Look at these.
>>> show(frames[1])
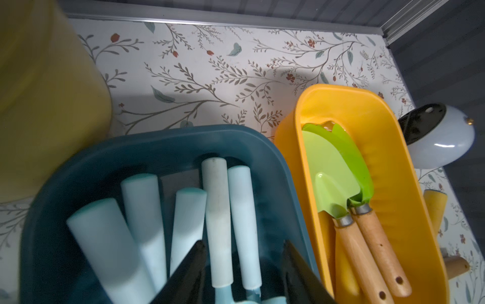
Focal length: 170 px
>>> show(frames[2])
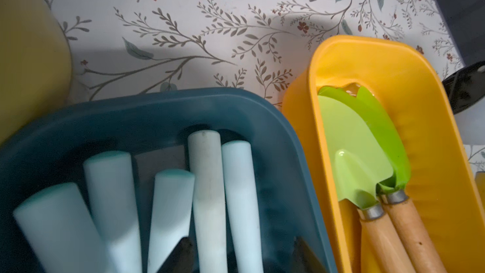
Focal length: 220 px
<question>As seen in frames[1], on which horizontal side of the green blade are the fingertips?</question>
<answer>left</answer>
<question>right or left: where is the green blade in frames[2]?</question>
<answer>right</answer>
